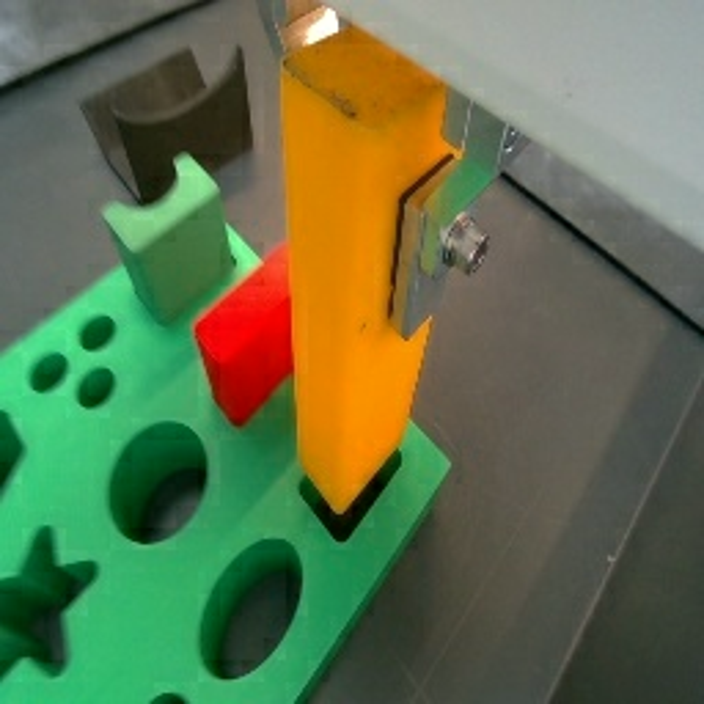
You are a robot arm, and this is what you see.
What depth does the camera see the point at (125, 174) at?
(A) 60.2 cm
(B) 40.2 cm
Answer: (B) 40.2 cm
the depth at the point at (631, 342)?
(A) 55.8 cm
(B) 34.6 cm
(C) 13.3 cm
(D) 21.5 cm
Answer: (B) 34.6 cm
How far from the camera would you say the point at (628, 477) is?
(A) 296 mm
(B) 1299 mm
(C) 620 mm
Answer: (A) 296 mm
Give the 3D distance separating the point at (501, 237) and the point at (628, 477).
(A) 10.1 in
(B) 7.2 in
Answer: (B) 7.2 in
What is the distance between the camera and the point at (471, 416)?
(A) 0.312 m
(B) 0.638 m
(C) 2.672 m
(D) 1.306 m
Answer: (A) 0.312 m
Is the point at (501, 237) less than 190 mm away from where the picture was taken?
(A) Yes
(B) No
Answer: (B) No
